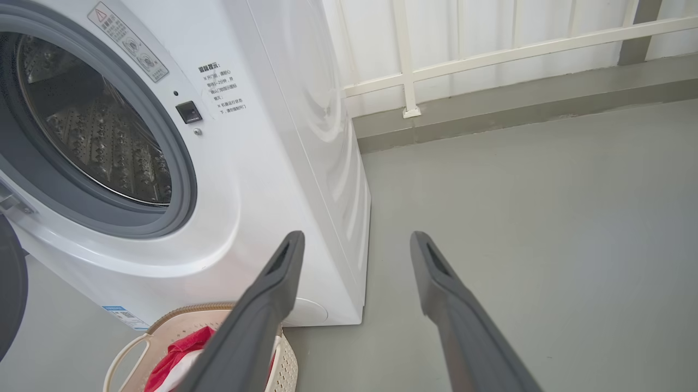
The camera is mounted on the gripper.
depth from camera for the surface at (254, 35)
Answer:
26.3 cm or so.
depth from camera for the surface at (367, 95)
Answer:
124.3 cm or so.
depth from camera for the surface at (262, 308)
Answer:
7.4 cm or so.
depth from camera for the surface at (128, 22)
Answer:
24.6 cm or so.
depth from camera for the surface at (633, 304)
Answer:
45.6 cm or so.
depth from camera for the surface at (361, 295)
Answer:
56.8 cm or so.
